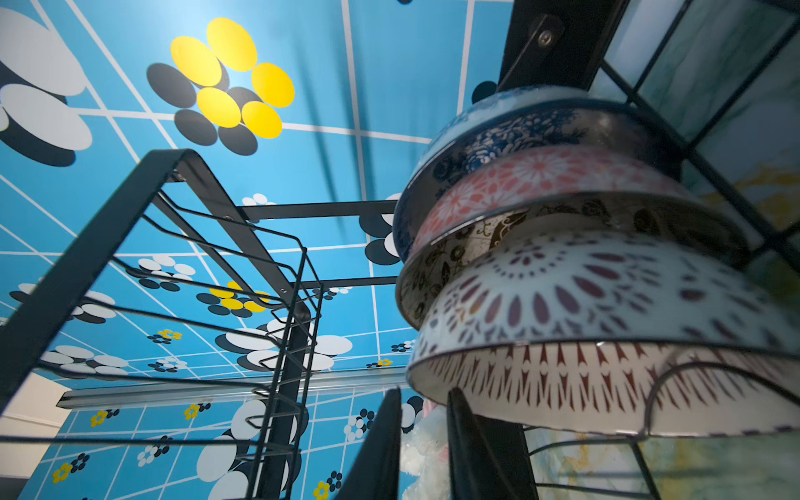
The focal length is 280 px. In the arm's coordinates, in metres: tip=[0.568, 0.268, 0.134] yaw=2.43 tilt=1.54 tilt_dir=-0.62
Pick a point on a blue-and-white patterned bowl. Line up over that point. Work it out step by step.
Blue-and-white patterned bowl: at (548, 120)
Where the gripper would land: (718, 395)
Gap right in the image ≈ -0.033 m
Gap up in the image ≈ 0.080 m
Image right, in the arm's axes = (cos(yaw), sin(yaw)) = (cos(2.43), sin(2.43)) = (-0.757, 0.653)
Image up, in the arm's axes = (-sin(yaw), cos(yaw)) = (-0.653, -0.757)
Move = gap right × image right + gap up × image up = -0.033 × (-0.757, 0.653) + 0.080 × (-0.653, -0.757) = (-0.027, -0.082) m
Target = tip + move = (0.568, 0.268) + (-0.027, -0.082) = (0.541, 0.186) m
Distance to move = √((-0.027)² + (-0.082)²) = 0.086 m
Lined up to begin with (within 0.02 m)? 0.086 ≥ 0.02, so no
